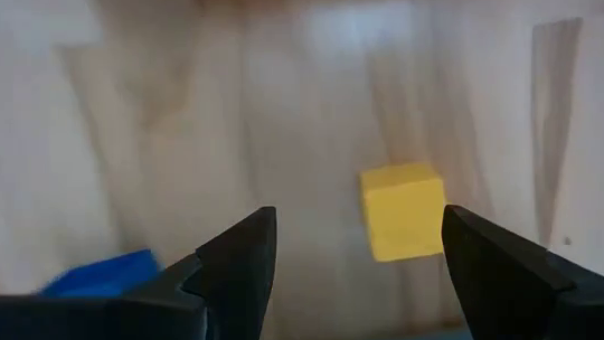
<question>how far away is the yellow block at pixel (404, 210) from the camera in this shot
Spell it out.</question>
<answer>thirteen centimetres</answer>
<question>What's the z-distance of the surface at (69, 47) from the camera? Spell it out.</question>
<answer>sixteen centimetres</answer>
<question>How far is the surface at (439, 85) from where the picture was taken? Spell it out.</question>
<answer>fifteen centimetres</answer>
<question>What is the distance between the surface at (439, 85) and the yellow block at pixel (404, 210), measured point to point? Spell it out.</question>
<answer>six centimetres</answer>
